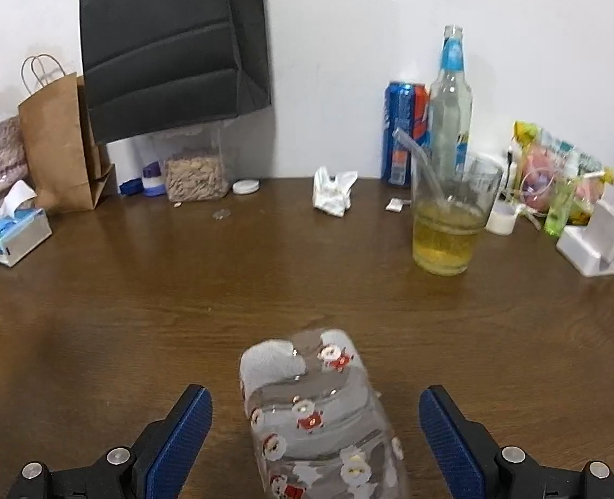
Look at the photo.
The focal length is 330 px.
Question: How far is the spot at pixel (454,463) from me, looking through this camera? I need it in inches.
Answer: About 2.9 inches

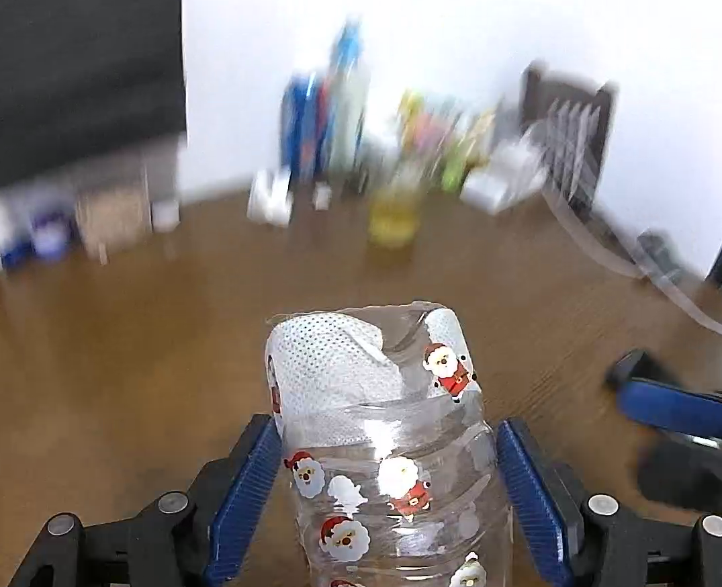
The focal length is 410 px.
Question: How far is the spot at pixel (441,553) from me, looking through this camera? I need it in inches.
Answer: About 3.4 inches

